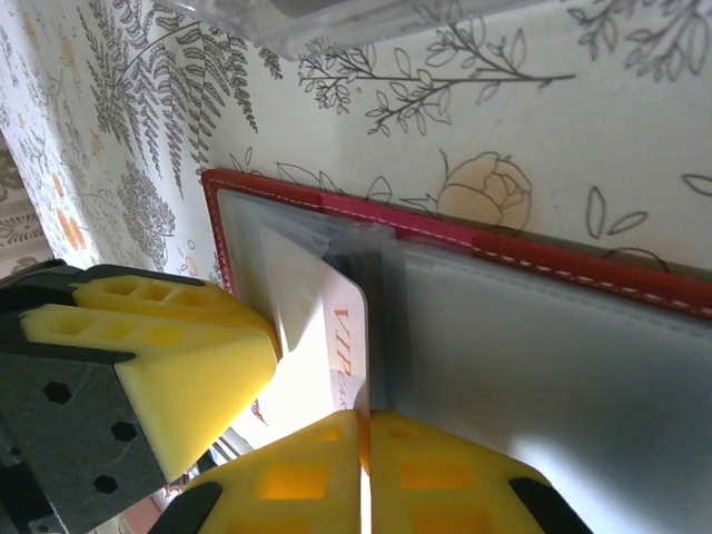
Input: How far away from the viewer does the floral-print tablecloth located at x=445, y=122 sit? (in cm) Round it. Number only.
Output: 8
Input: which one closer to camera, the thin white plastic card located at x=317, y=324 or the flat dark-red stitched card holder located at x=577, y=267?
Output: flat dark-red stitched card holder
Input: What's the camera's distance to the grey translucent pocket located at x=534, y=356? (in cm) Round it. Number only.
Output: 8
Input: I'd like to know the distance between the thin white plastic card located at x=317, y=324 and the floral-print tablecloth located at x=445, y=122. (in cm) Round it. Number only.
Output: 6
